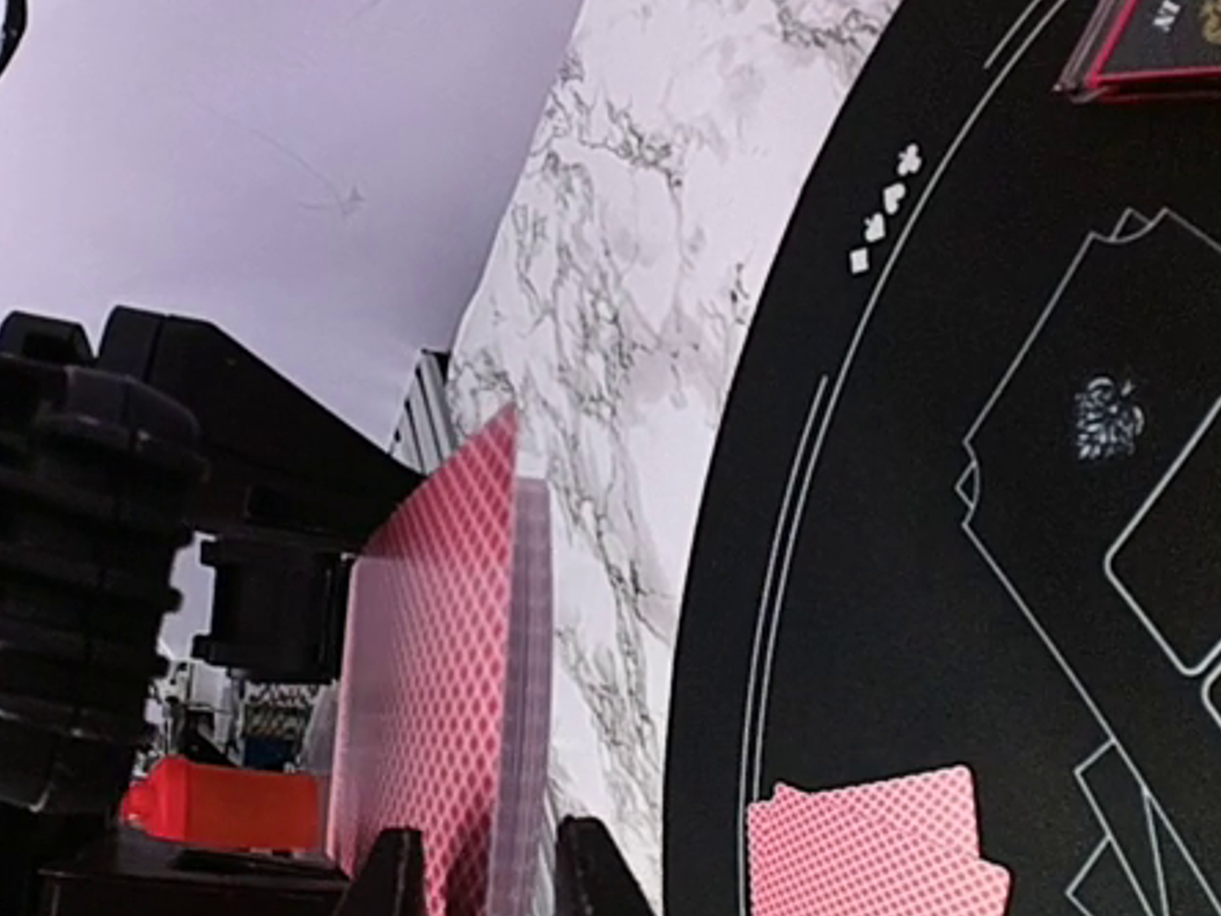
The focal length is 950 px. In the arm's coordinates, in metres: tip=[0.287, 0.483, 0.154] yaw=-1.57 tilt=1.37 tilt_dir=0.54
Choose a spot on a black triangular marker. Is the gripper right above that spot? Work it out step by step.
Black triangular marker: at (1197, 17)
Spot straight below the gripper: (1157, 789)
Gap right in the image ≈ 0.074 m
Gap up in the image ≈ 0.134 m
Image right, in the arm's axes = (cos(yaw), sin(yaw)) = (cos(-1.57), sin(-1.57)) = (0.001, -1.000)
Image up, in the arm's axes = (-sin(yaw), cos(yaw)) = (1.000, 0.001)
Move = gap right * image right + gap up * image up = 0.074 * (0.001, -1.000) + 0.134 * (1.000, 0.001) = (0.134, -0.074) m
New position = tip + move = (0.287, 0.483) + (0.134, -0.074) = (0.421, 0.409) m
Distance to move = sqrt(0.134^2 + (-0.074)^2) = 0.153 m
Lined up (within 0.02 m)? 0.153 >= 0.02, so no
